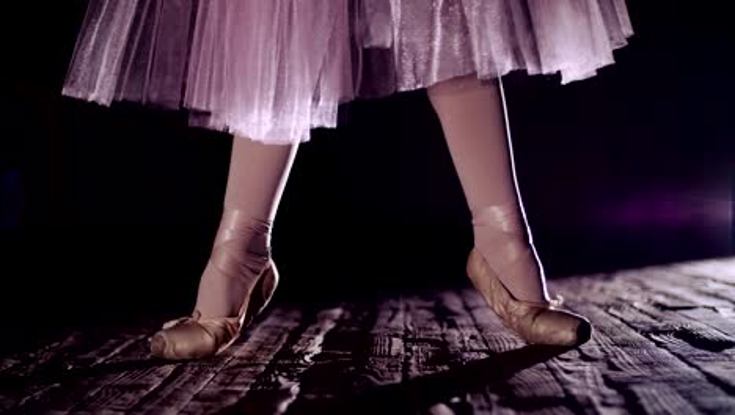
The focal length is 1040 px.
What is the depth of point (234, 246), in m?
1.456
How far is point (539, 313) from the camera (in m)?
1.374
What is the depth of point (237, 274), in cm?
144.7
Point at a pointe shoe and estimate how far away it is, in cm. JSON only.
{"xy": [214, 327], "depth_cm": 138.9}
